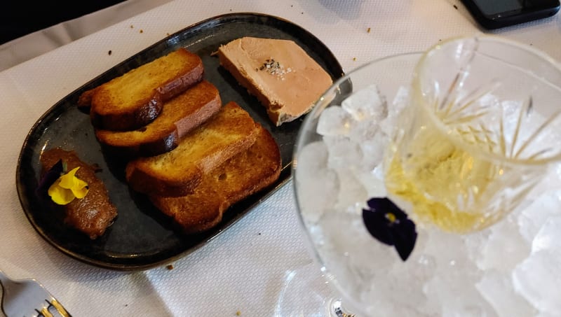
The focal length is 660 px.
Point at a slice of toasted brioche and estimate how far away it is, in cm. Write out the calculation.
Pixel: (193, 154)
Edges: (133, 189), (252, 119)
Apparent size = √((252 − 133)² + (189 − 119)²) = 138 px
Physical size ≈ 10.4 cm
Depth = focal length × physical size ÷ apparent size = 660 × 10.4 ÷ 138 = 49.7 cm
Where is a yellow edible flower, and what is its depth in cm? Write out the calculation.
Pixel: (68, 188)
Edges: (50, 196), (84, 181)
Apparent size = √((84 − 50)² + (196 − 181)²) = 37 px
Physical size ≈ 2.6 cm
Depth = focal length × physical size ÷ apparent size = 660 × 2.6 ÷ 37 = 46.4 cm
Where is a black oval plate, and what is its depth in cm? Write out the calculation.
Pixel: (134, 209)
Edges: (50, 243), (299, 27)
Apparent size = √((299 − 50)² + (243 − 27)²) = 330 px
Physical size ≈ 24.8 cm
Depth = focal length × physical size ÷ apparent size = 660 × 24.8 ÷ 330 = 49.6 cm
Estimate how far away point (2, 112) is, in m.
0.53
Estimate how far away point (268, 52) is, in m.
0.57
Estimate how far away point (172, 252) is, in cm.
45.8
